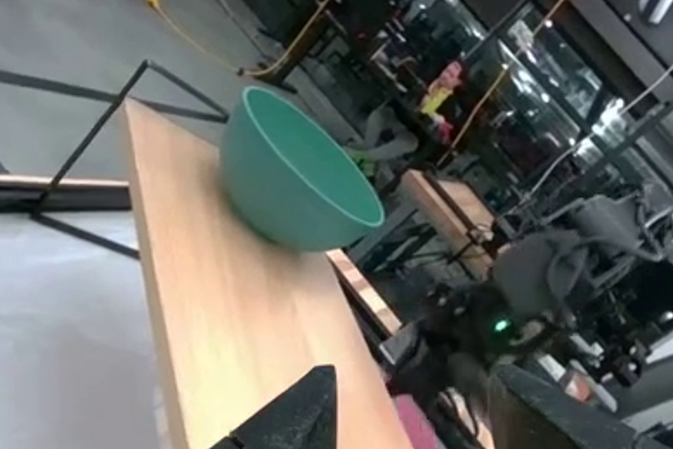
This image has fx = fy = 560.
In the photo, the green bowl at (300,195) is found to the left of the gripper.
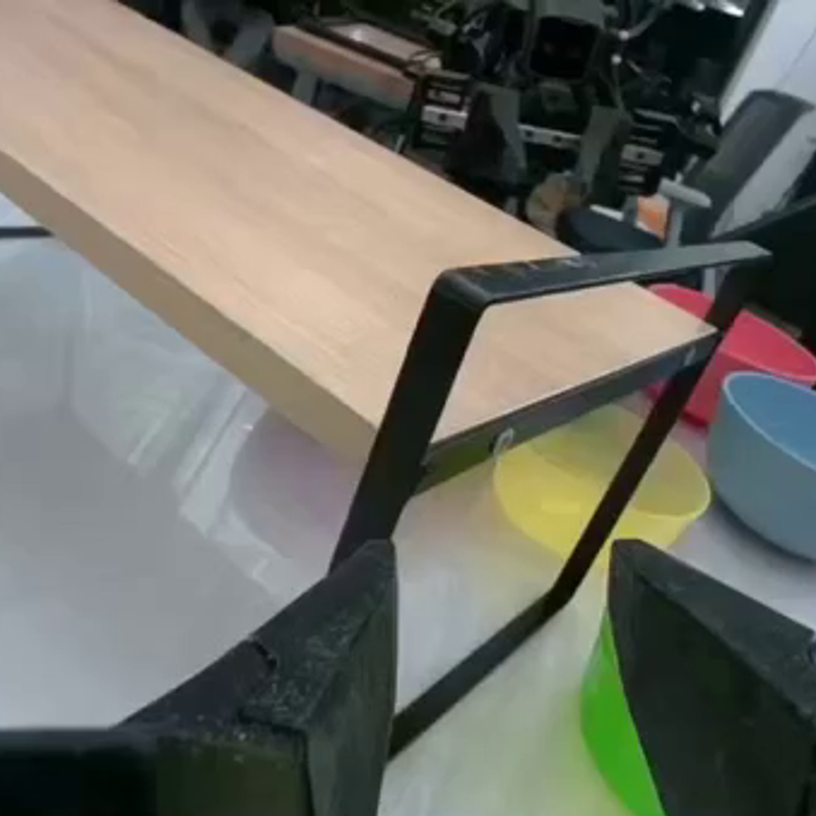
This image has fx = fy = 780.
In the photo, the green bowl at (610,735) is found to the right of the gripper.
